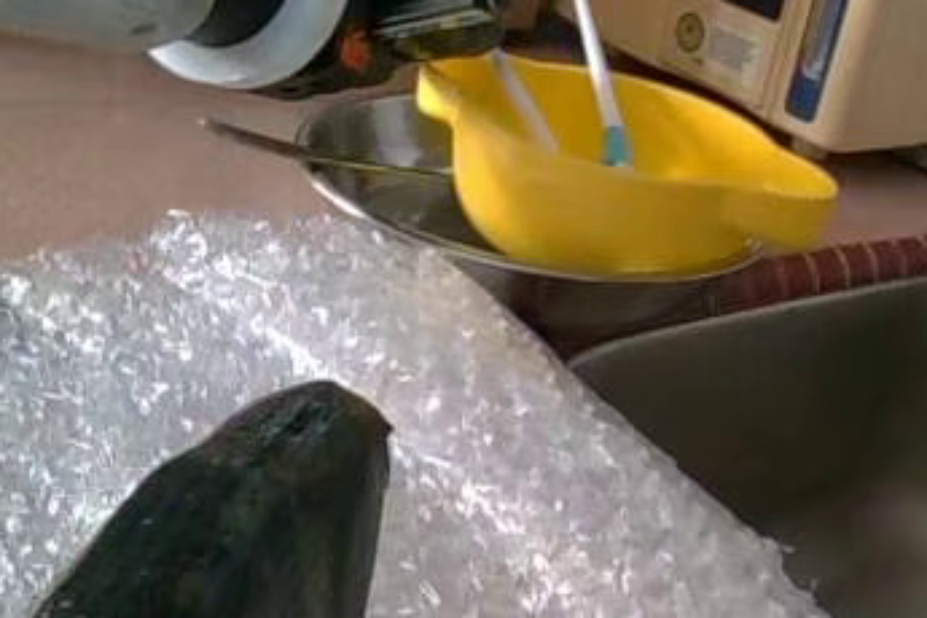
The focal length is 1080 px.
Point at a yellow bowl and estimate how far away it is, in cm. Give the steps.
Location: (708, 192)
Edge pixels: (455, 145), (827, 220)
Size in the image = sqrt((827 - 455)^2 + (220 - 145)^2) = 379 px
Actual size ≈ 11.7 cm
Distance from the camera = focal length * actual size / size in the image = 1080 * 11.7 / 379 = 33.3 cm
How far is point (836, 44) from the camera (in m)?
0.483
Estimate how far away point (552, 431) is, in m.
0.249
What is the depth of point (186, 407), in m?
0.238
